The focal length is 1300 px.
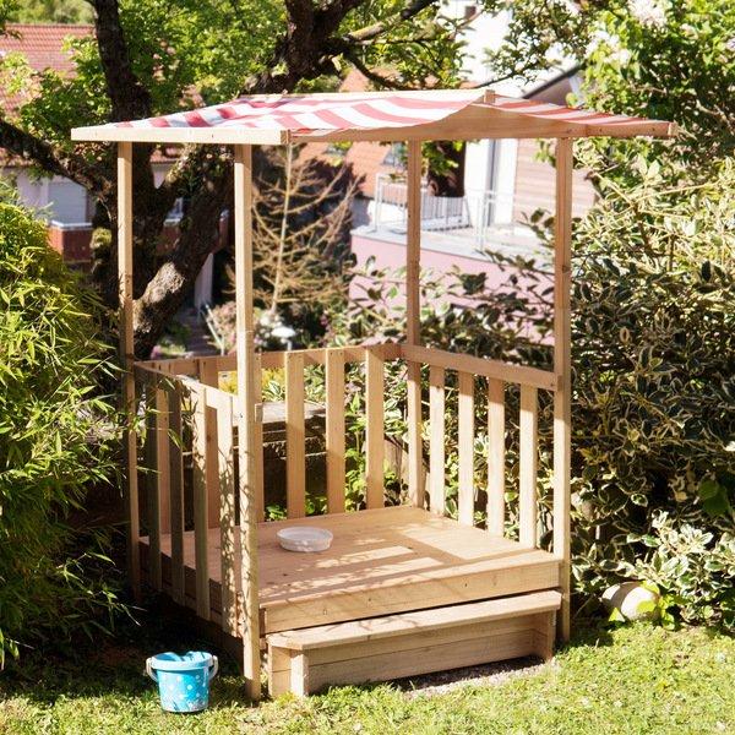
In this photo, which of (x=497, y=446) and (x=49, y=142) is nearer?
(x=497, y=446)

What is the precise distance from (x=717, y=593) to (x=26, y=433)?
3084 millimetres

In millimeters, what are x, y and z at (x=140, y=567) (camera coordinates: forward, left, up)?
(5641, 983, -867)

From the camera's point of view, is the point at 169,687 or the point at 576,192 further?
the point at 576,192

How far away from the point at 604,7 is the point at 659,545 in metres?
3.39

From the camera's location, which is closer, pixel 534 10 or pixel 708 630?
pixel 708 630

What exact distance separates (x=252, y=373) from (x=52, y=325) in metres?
0.73

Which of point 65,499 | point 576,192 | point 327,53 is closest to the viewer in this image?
point 65,499

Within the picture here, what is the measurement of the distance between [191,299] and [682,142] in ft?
83.0

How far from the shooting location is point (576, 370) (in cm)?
618

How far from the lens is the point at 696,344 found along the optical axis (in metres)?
5.87

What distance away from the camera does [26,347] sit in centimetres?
457

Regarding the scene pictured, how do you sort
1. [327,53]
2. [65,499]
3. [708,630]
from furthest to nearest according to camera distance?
[327,53] > [708,630] > [65,499]

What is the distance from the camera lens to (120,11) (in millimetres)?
7496

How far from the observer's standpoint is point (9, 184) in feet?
16.5

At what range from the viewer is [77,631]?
17.4 feet

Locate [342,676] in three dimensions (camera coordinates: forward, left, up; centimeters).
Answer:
(494, 10, -117)

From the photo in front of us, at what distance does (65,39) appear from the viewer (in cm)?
832

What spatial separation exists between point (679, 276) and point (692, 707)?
2.18 meters

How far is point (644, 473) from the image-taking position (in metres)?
5.96

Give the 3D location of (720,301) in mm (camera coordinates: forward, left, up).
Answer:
(5934, -1609, 298)

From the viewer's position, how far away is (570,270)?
5.31 metres

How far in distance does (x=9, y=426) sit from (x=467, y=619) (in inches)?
75.0
